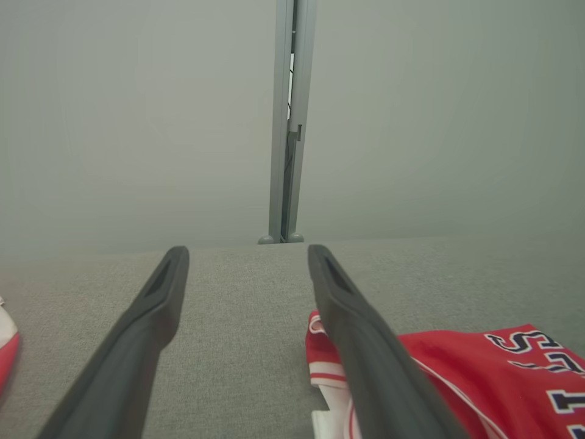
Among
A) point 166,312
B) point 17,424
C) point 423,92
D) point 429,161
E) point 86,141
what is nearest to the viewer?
point 166,312

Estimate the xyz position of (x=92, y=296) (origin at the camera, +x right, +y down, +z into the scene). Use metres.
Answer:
(-0.216, 0.083, 0.294)

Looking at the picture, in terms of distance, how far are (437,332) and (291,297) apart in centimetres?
13.5

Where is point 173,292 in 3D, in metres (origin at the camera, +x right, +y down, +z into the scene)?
(-0.032, 0.020, 0.077)

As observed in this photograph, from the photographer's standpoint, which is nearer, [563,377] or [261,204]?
[563,377]

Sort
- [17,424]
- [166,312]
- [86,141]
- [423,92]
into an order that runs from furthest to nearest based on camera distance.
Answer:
[423,92] → [86,141] → [17,424] → [166,312]

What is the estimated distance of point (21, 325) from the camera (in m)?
0.24

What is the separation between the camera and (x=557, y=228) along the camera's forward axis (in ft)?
3.03

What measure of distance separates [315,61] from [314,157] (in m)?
0.19

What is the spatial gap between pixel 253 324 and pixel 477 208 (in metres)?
0.77

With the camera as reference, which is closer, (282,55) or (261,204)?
(282,55)

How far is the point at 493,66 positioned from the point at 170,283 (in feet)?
2.75

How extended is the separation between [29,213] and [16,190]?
5.5cm

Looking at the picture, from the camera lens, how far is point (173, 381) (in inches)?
8.19

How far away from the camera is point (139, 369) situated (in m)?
0.06

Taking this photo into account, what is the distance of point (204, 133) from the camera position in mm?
609

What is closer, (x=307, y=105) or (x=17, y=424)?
(x=17, y=424)

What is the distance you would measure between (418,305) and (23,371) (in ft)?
1.18

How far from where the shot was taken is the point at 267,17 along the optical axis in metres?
0.56

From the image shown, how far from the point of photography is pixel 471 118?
2.398 ft

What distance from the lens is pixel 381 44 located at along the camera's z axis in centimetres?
62.7

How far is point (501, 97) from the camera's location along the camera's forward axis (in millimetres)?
724

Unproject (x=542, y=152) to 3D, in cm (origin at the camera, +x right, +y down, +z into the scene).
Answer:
(61.3, -16.5, 80.4)
